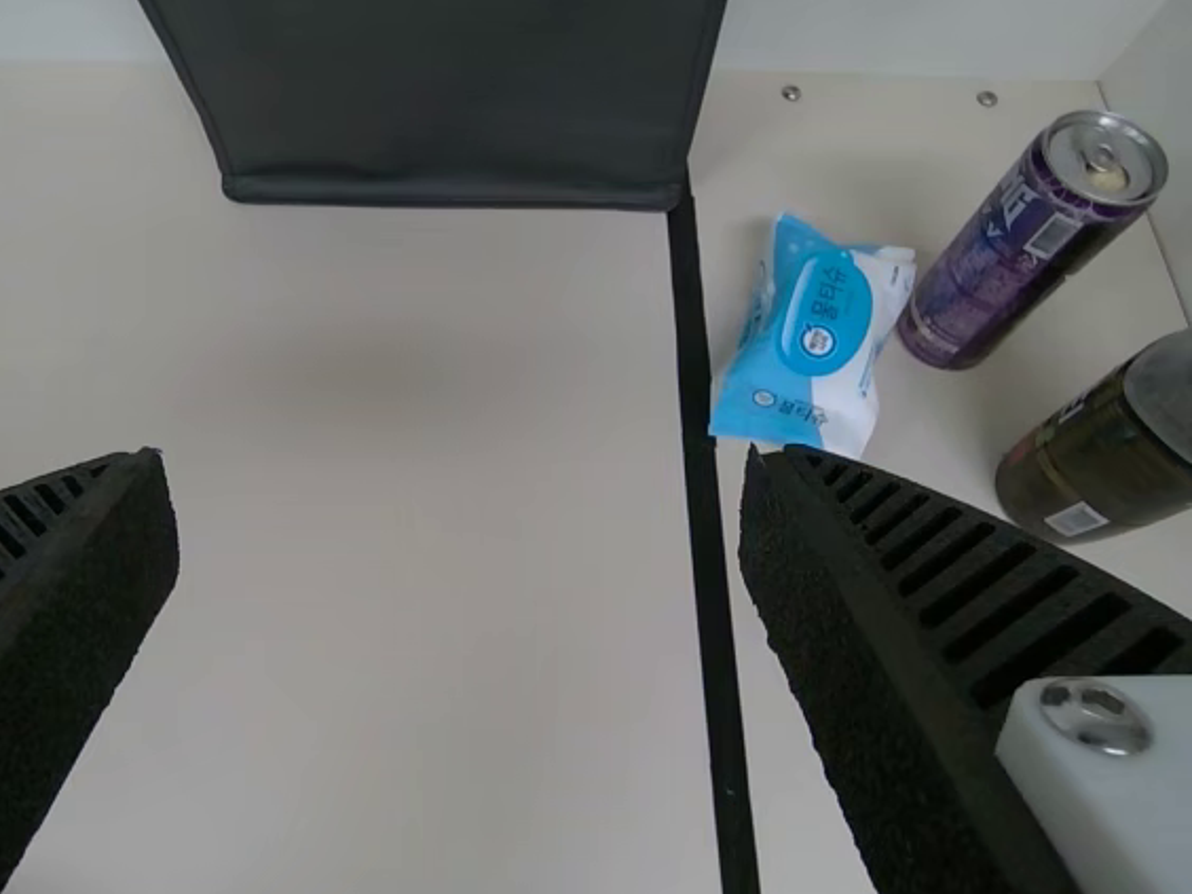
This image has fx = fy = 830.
how wide the purple can is? Give it in millimetres. Answer in a sentence. Measured across, the purple can comes to 53 mm.
Please estimate the real-world length of the purple can, taking its longest visible dimension. Give it in millimetres. Answer in a sentence. The length of the purple can is about 158 mm.
What's the camera's distance to the purple can? Give it in millimetres. Answer in a sentence. The purple can lies at roughly 398 mm from the camera.
Not the pixel distance, the real one: how far is the dark jar seen at (x=1116, y=438) from the blue-white packet seen at (x=823, y=334)? Give it in millimetres. Answer in a sentence. The 3D distance between the dark jar and the blue-white packet comes to 140 mm.
